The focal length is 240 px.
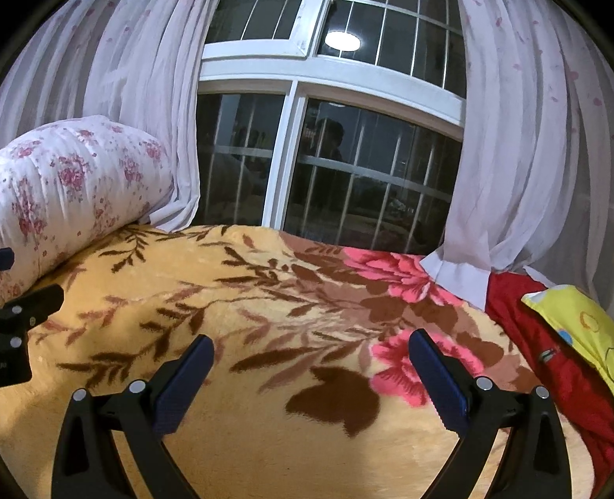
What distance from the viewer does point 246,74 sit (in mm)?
446

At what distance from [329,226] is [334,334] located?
44.4 centimetres

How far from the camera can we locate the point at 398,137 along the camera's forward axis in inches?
24.00

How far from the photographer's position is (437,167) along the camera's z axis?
619 millimetres

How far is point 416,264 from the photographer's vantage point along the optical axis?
0.560 metres

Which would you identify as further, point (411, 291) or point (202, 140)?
point (202, 140)

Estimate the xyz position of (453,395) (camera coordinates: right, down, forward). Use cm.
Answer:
(5.1, 5.0, 6.1)

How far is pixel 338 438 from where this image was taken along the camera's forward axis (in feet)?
0.583

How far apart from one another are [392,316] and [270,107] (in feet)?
2.093

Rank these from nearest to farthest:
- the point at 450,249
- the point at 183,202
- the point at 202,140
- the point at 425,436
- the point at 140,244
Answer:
the point at 425,436 → the point at 140,244 → the point at 450,249 → the point at 183,202 → the point at 202,140

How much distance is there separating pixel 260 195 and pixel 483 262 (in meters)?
0.640

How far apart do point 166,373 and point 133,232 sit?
22.05 inches

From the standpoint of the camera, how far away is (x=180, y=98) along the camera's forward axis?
1.529 ft

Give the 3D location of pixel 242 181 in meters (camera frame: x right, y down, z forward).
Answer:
(-0.199, -0.210, 0.705)

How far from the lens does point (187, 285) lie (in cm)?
35.6

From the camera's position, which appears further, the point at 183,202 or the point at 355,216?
the point at 355,216

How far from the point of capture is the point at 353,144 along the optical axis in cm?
63.4
